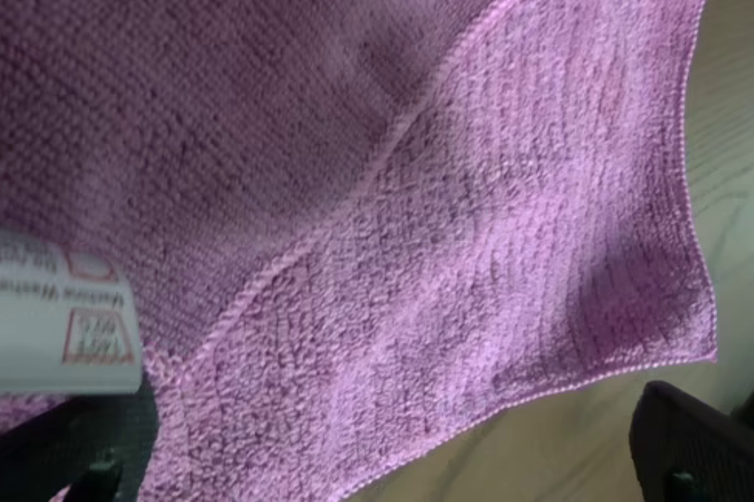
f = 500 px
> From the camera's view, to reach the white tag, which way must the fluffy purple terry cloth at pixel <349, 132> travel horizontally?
left
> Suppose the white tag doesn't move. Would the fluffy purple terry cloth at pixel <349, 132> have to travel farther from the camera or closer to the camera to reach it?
closer
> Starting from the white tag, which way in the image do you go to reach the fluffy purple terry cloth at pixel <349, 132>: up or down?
up
